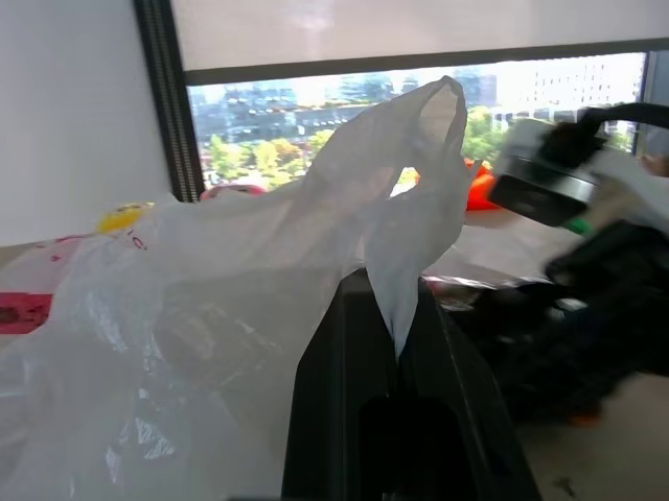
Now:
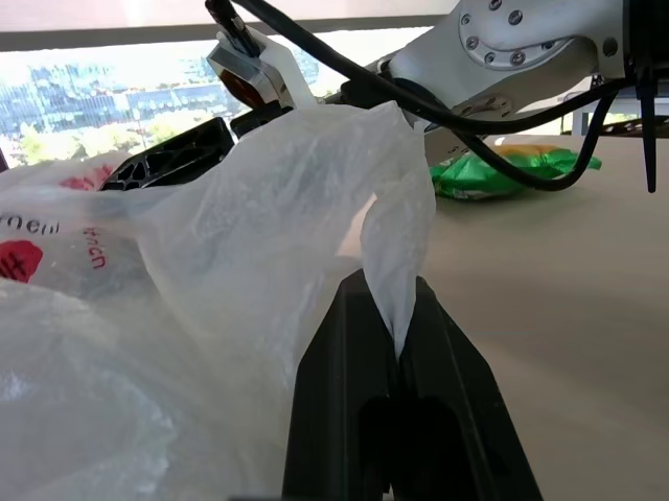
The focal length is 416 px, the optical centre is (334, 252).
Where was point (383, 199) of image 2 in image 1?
moved
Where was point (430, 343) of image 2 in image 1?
on the gripper
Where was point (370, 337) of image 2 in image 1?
on the gripper
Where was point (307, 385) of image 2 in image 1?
on the gripper
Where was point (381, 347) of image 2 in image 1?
on the gripper
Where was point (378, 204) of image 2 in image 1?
moved
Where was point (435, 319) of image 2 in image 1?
on the gripper
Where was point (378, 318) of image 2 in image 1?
on the gripper
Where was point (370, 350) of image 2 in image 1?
on the gripper
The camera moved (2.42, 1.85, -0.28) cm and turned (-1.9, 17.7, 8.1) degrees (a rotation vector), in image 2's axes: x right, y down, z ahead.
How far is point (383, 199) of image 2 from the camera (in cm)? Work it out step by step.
In image 1: it moved, so can't triangulate
Estimated depth ≈ 8.3 cm
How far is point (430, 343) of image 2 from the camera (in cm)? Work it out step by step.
In image 1: it moves with the camera, so can't triangulate
Estimated depth ≈ 6.4 cm
